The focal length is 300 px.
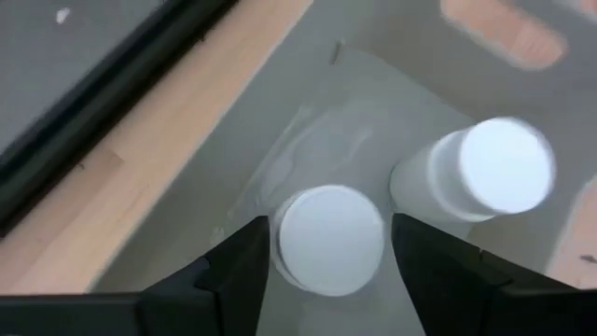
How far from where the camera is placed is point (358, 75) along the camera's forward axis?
0.195 meters

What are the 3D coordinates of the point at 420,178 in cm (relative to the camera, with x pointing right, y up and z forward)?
(5.6, -0.4, 14.1)

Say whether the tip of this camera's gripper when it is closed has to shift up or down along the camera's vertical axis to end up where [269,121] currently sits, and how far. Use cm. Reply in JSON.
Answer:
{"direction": "up", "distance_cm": 4.3}

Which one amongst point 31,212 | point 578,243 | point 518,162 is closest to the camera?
point 518,162

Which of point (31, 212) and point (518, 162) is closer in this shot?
point (518, 162)

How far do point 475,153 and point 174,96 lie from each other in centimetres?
16.1

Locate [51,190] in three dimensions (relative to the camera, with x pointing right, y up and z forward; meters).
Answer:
(-0.136, -0.011, 0.163)

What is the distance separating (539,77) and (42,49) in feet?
0.901

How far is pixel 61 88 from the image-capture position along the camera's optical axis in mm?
173

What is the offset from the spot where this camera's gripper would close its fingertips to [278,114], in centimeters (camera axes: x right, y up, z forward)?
(-2.2, 4.8, 4.4)

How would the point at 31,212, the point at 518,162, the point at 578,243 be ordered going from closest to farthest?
the point at 518,162 → the point at 31,212 → the point at 578,243

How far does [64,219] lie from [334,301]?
153 mm

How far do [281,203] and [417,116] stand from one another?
0.338 ft

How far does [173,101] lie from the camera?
0.180 meters

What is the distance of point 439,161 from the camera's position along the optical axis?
0.127 metres

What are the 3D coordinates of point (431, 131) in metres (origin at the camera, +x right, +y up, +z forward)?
(0.083, 0.025, 0.191)

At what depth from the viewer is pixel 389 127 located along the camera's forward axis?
190mm

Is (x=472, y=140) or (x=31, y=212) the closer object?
(x=472, y=140)

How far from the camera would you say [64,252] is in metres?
0.158

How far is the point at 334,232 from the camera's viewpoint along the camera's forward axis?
9.8 centimetres

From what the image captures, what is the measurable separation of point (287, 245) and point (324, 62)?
0.119 m

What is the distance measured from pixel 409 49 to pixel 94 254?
0.209 meters

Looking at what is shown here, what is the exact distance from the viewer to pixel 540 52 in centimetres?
21.6

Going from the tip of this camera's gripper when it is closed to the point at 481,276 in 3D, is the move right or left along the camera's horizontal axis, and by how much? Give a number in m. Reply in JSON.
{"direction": "right", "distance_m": 0.027}

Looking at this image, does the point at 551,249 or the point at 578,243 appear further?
the point at 578,243

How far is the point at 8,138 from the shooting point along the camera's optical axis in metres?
0.165

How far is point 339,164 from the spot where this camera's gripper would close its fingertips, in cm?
7.7
